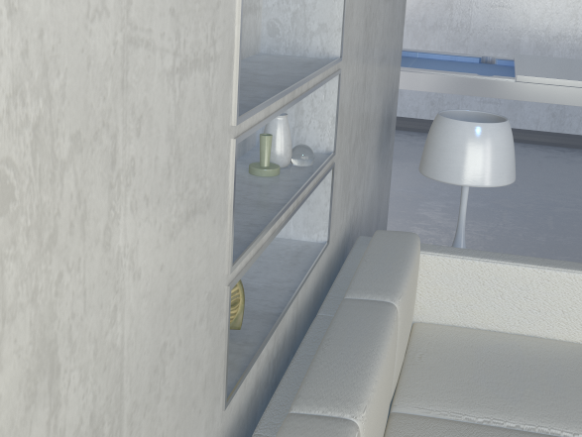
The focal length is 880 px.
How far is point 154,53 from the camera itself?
104cm

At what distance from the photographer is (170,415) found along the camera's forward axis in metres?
1.27

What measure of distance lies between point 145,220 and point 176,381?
0.30 metres

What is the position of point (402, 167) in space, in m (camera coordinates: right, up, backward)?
(0.78, 0.36, -6.14)

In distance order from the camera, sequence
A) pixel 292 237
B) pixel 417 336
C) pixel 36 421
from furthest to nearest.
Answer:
pixel 417 336, pixel 292 237, pixel 36 421

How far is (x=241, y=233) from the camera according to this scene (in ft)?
5.48

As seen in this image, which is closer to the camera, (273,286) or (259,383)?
(259,383)

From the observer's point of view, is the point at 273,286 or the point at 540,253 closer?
the point at 273,286

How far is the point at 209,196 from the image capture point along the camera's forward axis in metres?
1.32

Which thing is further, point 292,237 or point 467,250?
point 467,250

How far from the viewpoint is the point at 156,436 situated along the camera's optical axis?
4.02ft

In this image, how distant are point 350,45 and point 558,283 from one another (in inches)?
37.5

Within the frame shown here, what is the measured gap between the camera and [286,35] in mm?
2270

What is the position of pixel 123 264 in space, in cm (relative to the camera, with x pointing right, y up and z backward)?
(-19, -5, -103)

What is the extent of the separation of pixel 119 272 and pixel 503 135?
2195mm

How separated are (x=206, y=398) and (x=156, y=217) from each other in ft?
1.44

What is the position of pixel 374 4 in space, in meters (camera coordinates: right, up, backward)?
(0.26, 0.68, -2.74)

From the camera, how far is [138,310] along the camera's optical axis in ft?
3.60

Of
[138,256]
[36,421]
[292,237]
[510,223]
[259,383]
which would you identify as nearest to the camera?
[36,421]

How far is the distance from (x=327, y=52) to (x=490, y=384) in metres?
0.98

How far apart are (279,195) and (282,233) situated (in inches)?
20.1

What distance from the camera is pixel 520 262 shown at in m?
2.63

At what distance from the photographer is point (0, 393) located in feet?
2.63
